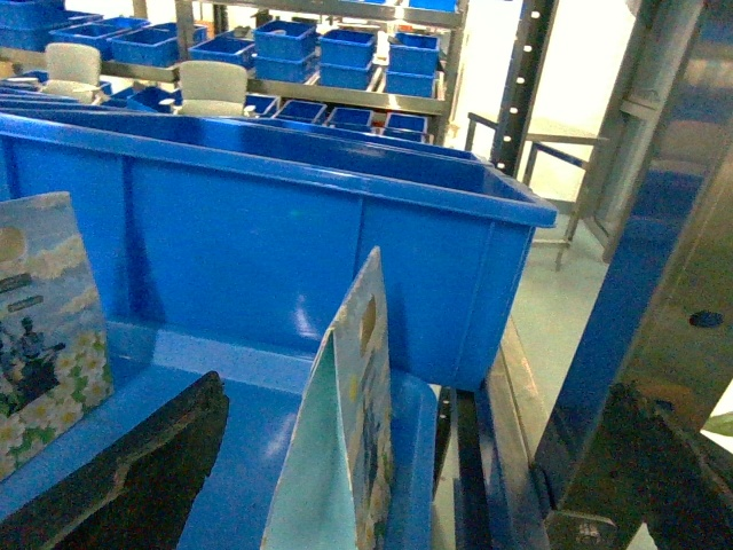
Q1. What distance separates pixel (316, 248) from the camera?
A1. Around 36.2 centimetres.

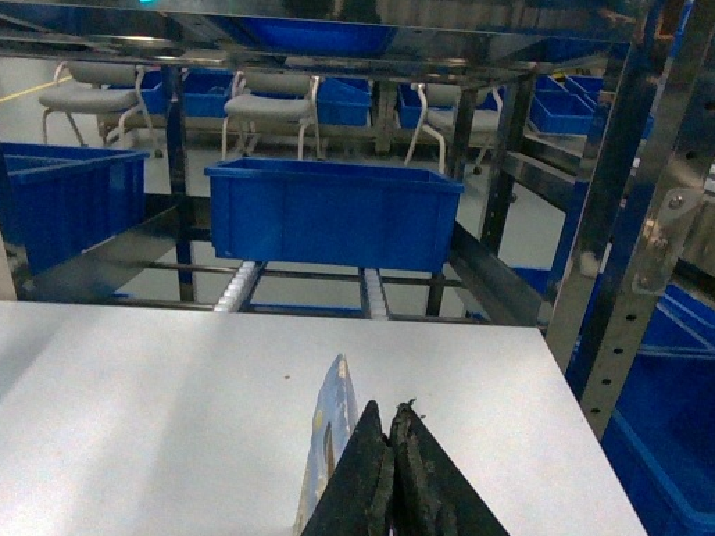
Q2. What distance separates pixel (92, 422) from the camera?
A2. Around 46.4 centimetres.

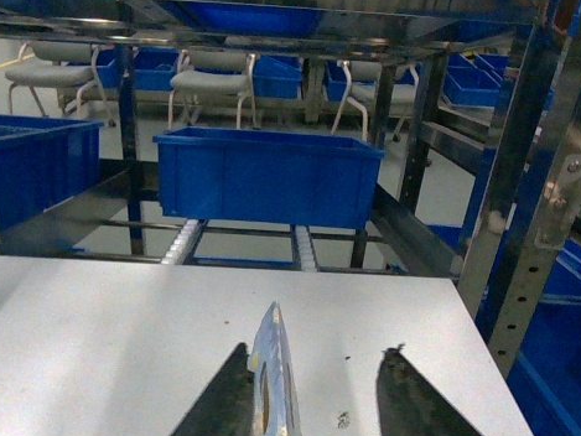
Q3. What distance separates pixel (362, 432) from the camera?
A3. Around 41.7 centimetres.

